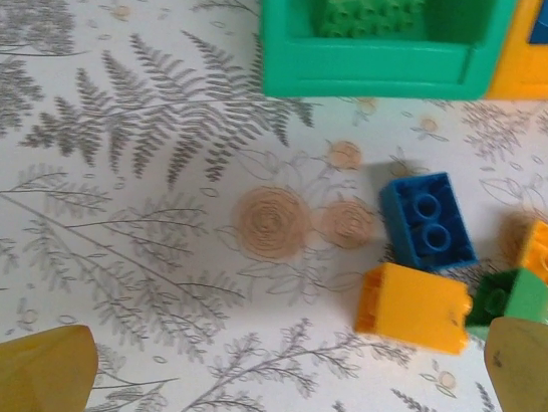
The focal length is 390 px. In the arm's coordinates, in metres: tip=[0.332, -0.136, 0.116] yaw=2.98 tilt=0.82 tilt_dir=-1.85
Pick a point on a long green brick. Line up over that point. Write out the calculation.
Long green brick: at (374, 2)
Spot straight below the gripper: (261, 345)
Error right in the image ≈ 0.060 m
Error up in the image ≈ 0.181 m
Image right, in the arm's axes = (cos(yaw), sin(yaw)) = (cos(2.98), sin(2.98)) = (-0.987, 0.161)
Image up, in the arm's axes = (-sin(yaw), cos(yaw)) = (-0.161, -0.987)
Move = error right * image right + error up * image up = 0.060 * (-0.987, 0.161) + 0.181 * (-0.161, -0.987) = (-0.088, -0.169) m
Target = tip + move = (0.332, -0.136) + (-0.088, -0.169) = (0.244, -0.305) m
Distance to move = sqrt((-0.088)^2 + (-0.169)^2) = 0.191 m
Lined up already (within 0.02 m)? 0.191 >= 0.02, so no
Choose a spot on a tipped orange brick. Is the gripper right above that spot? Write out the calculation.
Tipped orange brick: at (412, 307)
Spot straight below the gripper: (261, 345)
Error right in the image ≈ 0.063 m
Error up in the image ≈ 0.014 m
Image right, in the arm's axes = (cos(yaw), sin(yaw)) = (cos(2.98), sin(2.98)) = (-0.987, 0.161)
Image up, in the arm's axes = (-sin(yaw), cos(yaw)) = (-0.161, -0.987)
Move = error right * image right + error up * image up = 0.063 * (-0.987, 0.161) + 0.014 * (-0.161, -0.987) = (-0.064, -0.004) m
Target = tip + move = (0.332, -0.136) + (-0.064, -0.004) = (0.268, -0.140) m
Distance to move = sqrt((-0.064)^2 + (-0.004)^2) = 0.064 m
Lined up (within 0.02 m)? 0.064 >= 0.02, so no
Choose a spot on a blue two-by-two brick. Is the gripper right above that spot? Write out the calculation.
Blue two-by-two brick: at (428, 220)
Spot straight below the gripper: (261, 345)
Error right in the image ≈ 0.081 m
Error up in the image ≈ 0.057 m
Image right, in the arm's axes = (cos(yaw), sin(yaw)) = (cos(2.98), sin(2.98)) = (-0.987, 0.161)
Image up, in the arm's axes = (-sin(yaw), cos(yaw)) = (-0.161, -0.987)
Move = error right * image right + error up * image up = 0.081 * (-0.987, 0.161) + 0.057 * (-0.161, -0.987) = (-0.089, -0.043) m
Target = tip + move = (0.332, -0.136) + (-0.089, -0.043) = (0.243, -0.179) m
Distance to move = sqrt((-0.089)^2 + (-0.043)^2) = 0.099 m
Lined up (within 0.02 m)? 0.099 >= 0.02, so no
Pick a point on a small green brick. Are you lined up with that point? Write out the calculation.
Small green brick: at (508, 296)
Spot straight below the gripper: (261, 345)
Error right in the image ≈ 0.111 m
Error up in the image ≈ 0.019 m
Image right, in the arm's axes = (cos(yaw), sin(yaw)) = (cos(2.98), sin(2.98)) = (-0.987, 0.161)
Image up, in the arm's axes = (-sin(yaw), cos(yaw)) = (-0.161, -0.987)
Move = error right * image right + error up * image up = 0.111 * (-0.987, 0.161) + 0.019 * (-0.161, -0.987) = (-0.113, -0.001) m
Target = tip + move = (0.332, -0.136) + (-0.113, -0.001) = (0.219, -0.137) m
Distance to move = sqrt((-0.113)^2 + (-0.001)^2) = 0.113 m
Lined up (within 0.02 m)? 0.113 >= 0.02, so no
